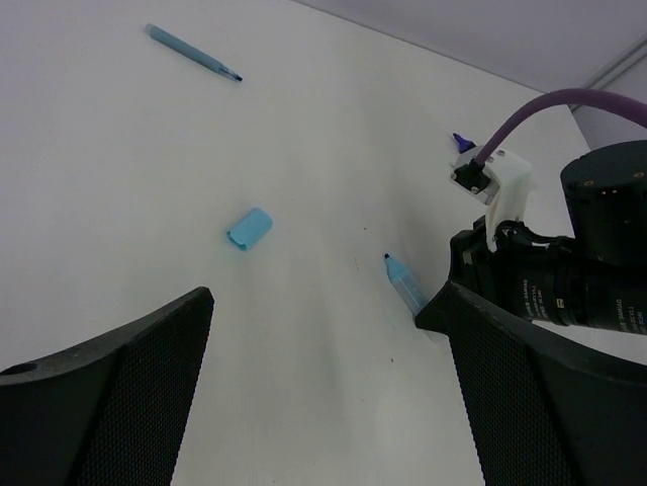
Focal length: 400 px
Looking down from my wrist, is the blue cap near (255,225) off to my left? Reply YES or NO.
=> YES
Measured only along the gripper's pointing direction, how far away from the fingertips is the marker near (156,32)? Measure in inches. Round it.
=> Around 14 in to go.
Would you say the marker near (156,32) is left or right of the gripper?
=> left
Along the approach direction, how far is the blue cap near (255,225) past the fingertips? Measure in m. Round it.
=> Estimated 0.16 m.
